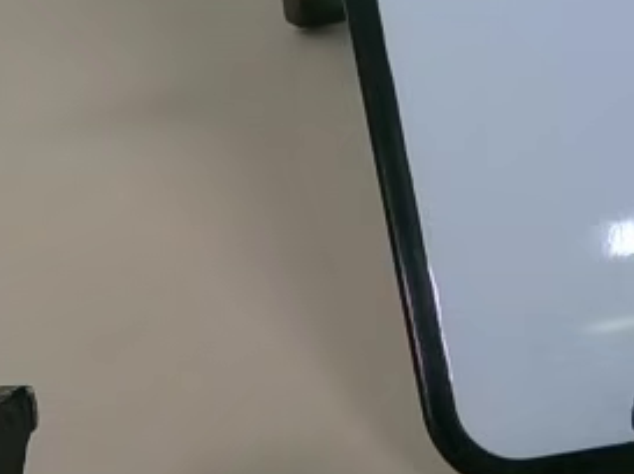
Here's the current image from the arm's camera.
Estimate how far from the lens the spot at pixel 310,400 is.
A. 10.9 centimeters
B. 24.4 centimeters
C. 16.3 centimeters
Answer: C.
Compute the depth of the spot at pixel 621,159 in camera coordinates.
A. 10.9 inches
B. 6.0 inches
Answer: B.
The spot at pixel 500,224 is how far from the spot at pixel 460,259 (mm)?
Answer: 9 millimeters
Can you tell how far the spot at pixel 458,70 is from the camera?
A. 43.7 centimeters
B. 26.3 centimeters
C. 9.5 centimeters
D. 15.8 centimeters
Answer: D.
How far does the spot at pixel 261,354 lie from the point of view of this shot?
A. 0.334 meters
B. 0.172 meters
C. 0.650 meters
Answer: B.
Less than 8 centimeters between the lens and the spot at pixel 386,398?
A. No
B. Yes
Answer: A.
